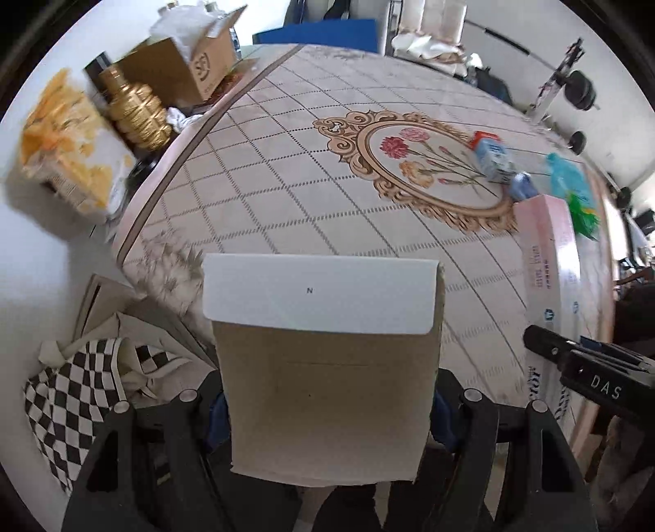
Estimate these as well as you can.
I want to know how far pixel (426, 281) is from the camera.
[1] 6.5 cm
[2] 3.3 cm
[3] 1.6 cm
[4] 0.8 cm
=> [1]
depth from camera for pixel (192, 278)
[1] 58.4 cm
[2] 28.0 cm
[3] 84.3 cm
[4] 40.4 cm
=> [2]
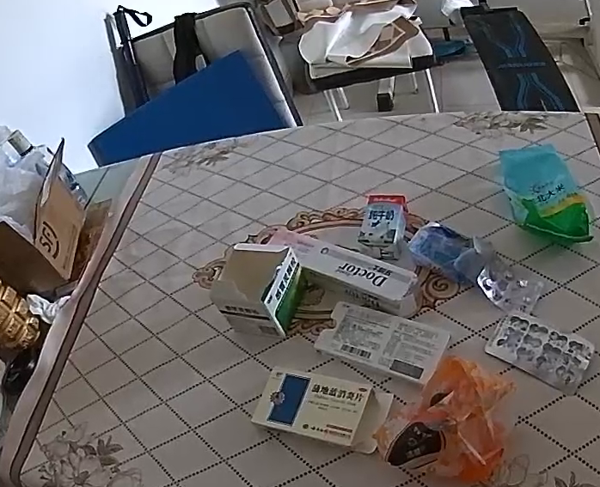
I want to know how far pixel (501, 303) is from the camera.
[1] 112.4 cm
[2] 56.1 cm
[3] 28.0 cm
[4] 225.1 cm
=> [2]
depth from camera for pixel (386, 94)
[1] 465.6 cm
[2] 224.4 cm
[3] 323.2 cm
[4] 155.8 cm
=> [2]
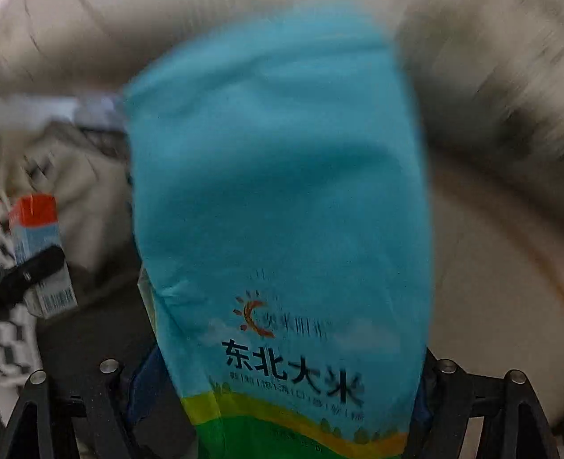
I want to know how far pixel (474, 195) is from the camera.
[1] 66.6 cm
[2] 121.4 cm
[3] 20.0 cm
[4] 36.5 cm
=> [1]
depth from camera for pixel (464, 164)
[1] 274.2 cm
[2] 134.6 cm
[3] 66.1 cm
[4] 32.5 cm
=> [3]
